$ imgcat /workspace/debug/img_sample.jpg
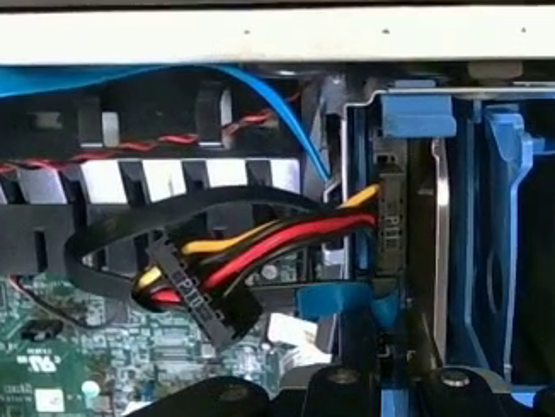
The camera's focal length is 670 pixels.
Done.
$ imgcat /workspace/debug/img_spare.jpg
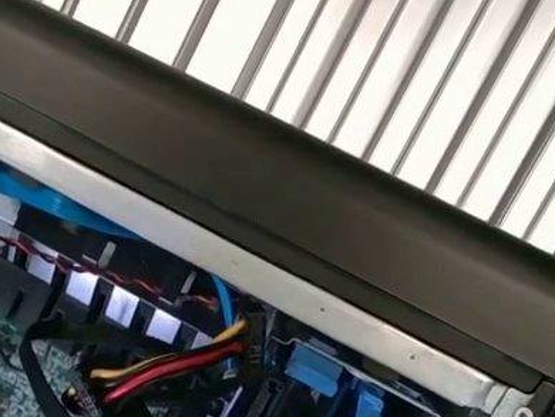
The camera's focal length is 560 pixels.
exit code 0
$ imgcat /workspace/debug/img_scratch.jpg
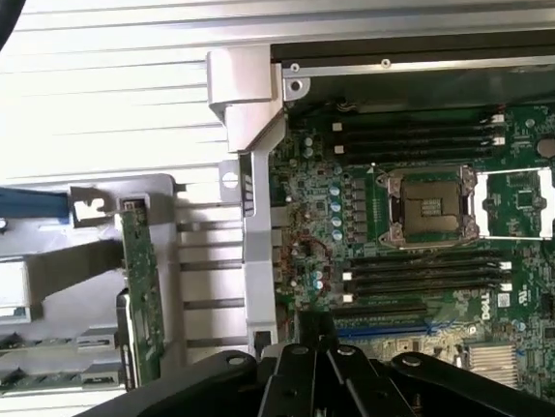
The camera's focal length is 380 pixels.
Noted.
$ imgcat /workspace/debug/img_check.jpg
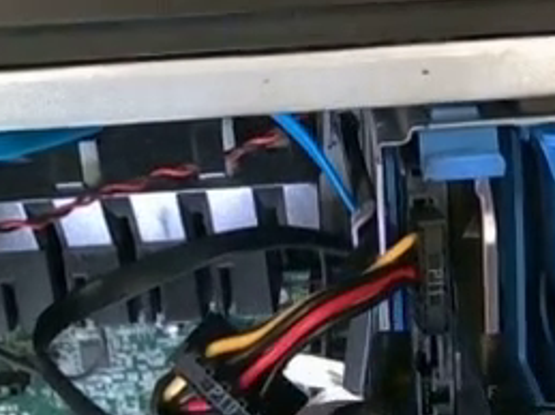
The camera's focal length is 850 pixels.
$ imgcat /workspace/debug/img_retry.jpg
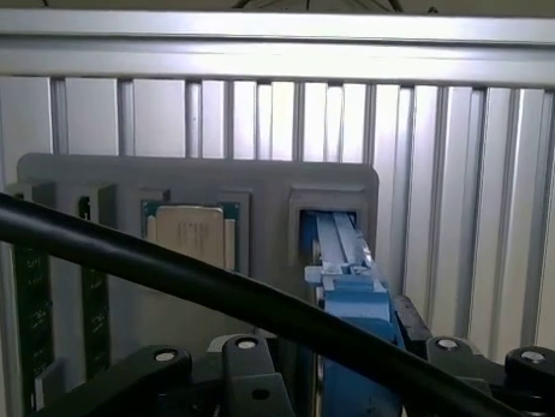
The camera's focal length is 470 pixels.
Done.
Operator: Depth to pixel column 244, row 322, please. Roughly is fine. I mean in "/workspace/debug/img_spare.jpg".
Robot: It's about 16 cm away.
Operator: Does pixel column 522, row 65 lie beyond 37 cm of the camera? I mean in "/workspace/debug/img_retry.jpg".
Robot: No.
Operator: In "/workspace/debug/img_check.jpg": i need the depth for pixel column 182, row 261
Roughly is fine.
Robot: 24 cm or so.
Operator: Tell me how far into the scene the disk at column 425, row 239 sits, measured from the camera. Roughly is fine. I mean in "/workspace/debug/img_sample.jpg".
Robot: Its depth is about 17 cm.
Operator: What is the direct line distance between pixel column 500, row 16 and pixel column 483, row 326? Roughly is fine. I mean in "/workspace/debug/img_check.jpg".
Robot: It comes to 7 cm.
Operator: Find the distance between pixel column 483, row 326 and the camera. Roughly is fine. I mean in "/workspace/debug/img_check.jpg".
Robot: It's 18 cm away.
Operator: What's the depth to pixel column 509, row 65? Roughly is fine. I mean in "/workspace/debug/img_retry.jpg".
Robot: It's roughly 25 cm from the lens.
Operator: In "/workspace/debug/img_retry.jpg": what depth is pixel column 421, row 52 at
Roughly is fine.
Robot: Looks like 25 cm.
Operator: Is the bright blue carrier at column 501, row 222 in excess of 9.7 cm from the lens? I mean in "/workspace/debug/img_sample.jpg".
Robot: Yes.
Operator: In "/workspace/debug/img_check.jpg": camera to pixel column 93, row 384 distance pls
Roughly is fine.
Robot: Somewhere near 35 cm.
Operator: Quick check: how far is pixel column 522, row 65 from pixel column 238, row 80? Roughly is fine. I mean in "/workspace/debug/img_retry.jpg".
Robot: Around 16 cm, point to point.
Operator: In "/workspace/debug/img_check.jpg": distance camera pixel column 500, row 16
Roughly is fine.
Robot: Maybe 14 cm.
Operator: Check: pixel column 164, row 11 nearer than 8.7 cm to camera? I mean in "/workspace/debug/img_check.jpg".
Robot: No.
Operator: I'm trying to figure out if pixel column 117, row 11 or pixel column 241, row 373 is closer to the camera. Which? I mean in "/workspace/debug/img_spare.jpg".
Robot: Pixel column 241, row 373 is the nearer one.
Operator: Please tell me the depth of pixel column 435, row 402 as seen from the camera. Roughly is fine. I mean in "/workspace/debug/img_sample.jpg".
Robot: Its depth is about 10 cm.
